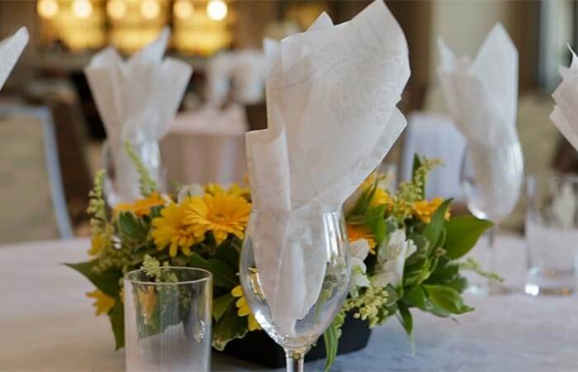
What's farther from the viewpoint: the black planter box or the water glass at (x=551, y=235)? water glass
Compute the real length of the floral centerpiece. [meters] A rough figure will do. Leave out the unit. 0.4
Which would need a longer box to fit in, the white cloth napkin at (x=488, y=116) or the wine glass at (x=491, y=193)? white cloth napkin
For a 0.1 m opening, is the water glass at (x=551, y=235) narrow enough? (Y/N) Y
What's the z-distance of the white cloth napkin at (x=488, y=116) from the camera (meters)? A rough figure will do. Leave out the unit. 1.9
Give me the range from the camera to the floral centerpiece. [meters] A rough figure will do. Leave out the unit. 1.6
